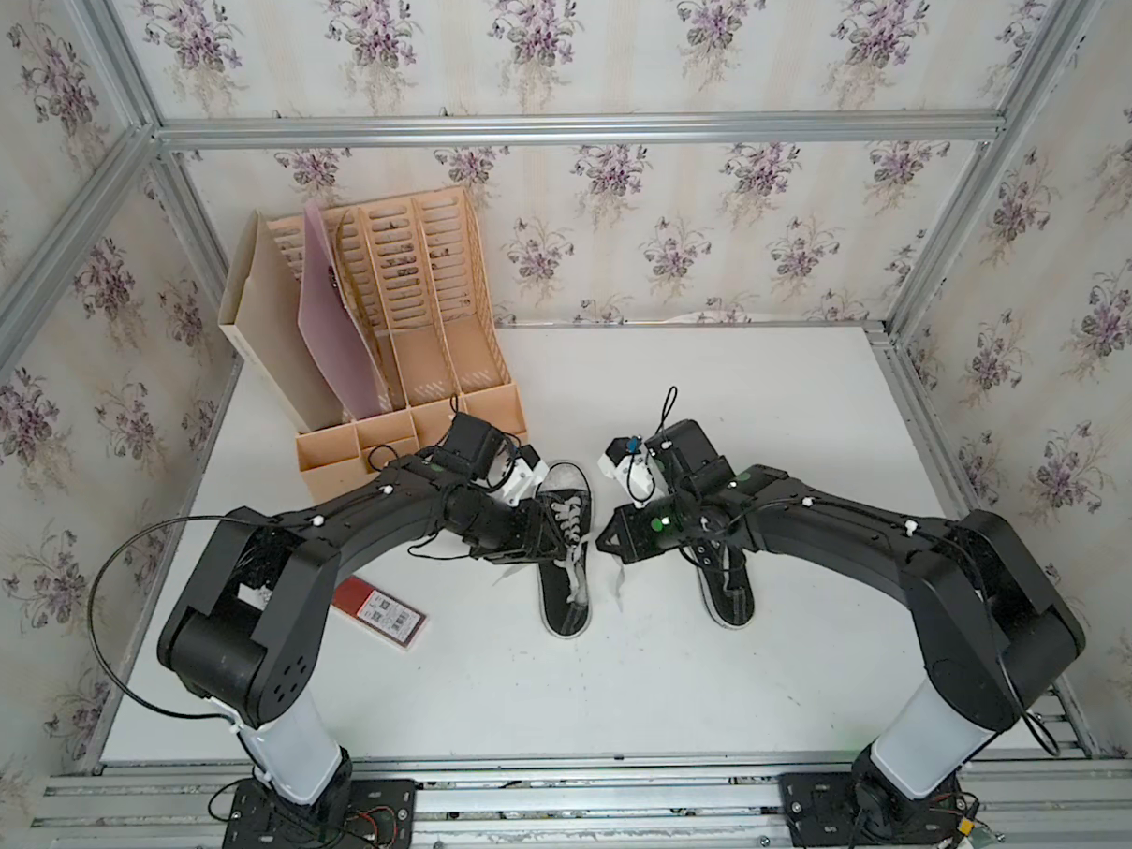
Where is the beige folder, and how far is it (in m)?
(259, 312), 0.877 m
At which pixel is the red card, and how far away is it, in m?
(364, 602), 0.889 m
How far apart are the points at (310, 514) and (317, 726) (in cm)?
21.0
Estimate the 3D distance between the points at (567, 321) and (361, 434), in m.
0.46
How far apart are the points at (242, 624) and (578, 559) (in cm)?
47.4
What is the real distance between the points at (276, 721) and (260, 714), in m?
0.03
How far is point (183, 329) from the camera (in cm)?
107.6
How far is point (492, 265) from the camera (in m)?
1.17
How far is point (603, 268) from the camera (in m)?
1.19
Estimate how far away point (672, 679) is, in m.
0.85
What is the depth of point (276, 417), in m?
0.94
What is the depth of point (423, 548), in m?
0.76
